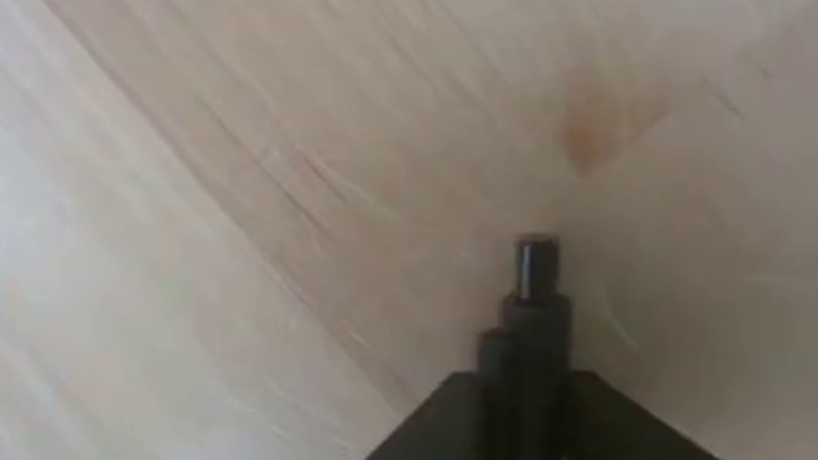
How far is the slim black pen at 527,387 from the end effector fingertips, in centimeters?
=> Around 1.1 centimeters
